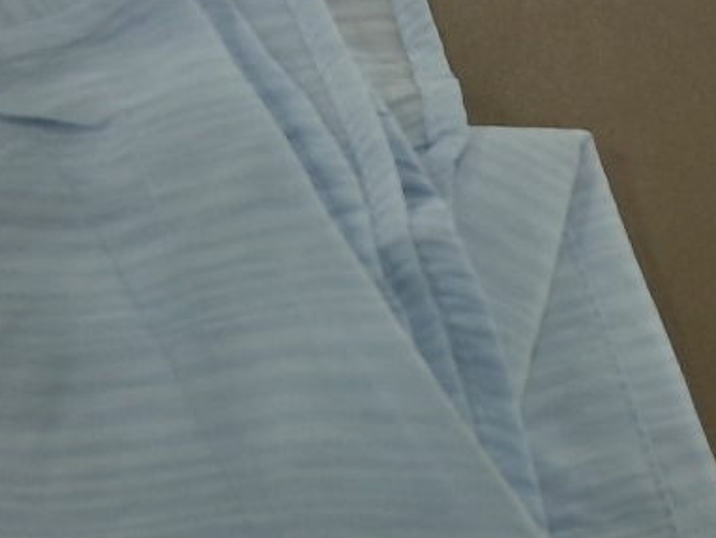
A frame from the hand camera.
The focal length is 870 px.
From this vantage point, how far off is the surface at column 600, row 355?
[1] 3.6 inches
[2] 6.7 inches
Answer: 2
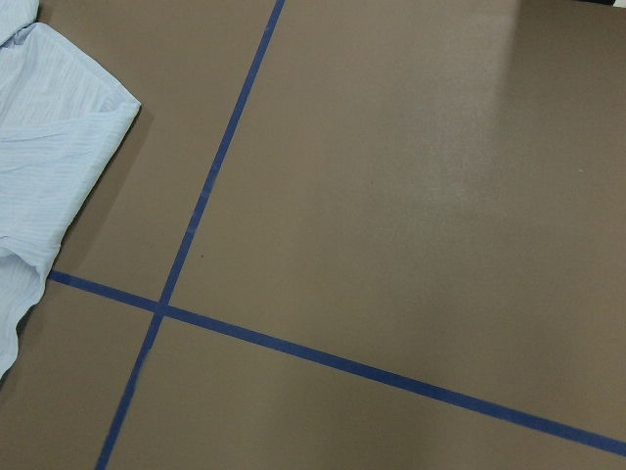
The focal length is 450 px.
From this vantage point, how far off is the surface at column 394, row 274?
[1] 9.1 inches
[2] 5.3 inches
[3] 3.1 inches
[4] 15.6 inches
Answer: 4
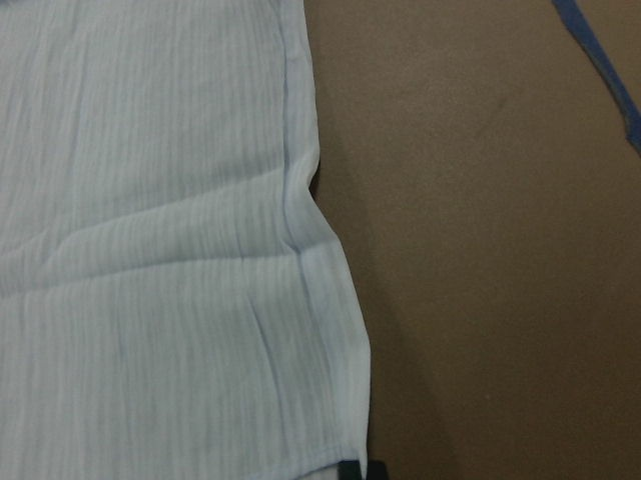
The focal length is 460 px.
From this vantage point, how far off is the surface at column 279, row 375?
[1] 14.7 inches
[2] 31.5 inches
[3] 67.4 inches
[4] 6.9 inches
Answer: 4
